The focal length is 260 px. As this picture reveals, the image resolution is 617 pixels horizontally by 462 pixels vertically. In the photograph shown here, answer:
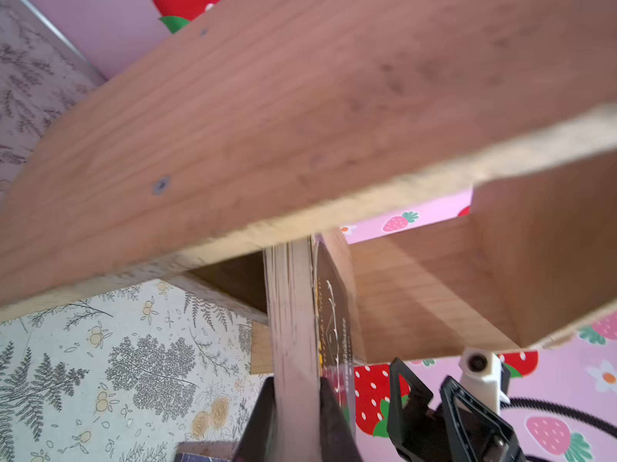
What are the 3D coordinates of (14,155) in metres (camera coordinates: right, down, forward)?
(-0.270, -0.065, 0.227)

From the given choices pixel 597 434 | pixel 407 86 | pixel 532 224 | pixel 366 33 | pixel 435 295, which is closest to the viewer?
pixel 407 86

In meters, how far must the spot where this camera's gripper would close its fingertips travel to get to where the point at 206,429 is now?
0.35

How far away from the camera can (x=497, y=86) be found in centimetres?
6.7

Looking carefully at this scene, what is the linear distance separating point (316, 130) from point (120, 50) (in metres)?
0.39

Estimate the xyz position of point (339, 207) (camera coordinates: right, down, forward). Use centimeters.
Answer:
(0.8, -0.6, 7.2)

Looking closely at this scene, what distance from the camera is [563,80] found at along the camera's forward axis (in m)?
0.06

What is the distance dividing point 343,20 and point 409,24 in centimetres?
3.2

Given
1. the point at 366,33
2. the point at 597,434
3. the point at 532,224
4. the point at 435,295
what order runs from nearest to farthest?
the point at 366,33 → the point at 532,224 → the point at 435,295 → the point at 597,434

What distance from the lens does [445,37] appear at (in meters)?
0.08

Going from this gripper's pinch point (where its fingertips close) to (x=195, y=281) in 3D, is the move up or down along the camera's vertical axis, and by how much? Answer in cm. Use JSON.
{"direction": "up", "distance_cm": 3.4}

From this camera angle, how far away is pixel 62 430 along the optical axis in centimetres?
20.6

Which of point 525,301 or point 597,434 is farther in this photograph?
point 597,434

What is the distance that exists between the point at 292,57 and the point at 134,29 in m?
0.33

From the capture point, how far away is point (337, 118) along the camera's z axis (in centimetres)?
8.5

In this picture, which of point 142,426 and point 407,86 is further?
point 142,426

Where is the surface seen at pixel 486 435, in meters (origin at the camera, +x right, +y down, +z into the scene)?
(0.158, 0.170, 0.229)

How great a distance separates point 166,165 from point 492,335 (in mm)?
430

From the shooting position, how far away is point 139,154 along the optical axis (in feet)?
0.44

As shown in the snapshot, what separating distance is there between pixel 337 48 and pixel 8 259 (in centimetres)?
21.0

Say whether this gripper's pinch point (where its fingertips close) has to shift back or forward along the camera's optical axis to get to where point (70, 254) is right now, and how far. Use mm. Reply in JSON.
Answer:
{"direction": "forward", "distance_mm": 25}

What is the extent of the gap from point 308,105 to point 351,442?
9.6 cm

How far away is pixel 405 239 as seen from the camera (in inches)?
18.26

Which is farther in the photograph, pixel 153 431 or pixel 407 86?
pixel 153 431

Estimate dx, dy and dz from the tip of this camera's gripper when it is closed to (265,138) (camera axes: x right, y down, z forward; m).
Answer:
(-0.011, -0.086, 0.004)

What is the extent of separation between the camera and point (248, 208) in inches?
3.21

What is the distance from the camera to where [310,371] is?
3.09 inches
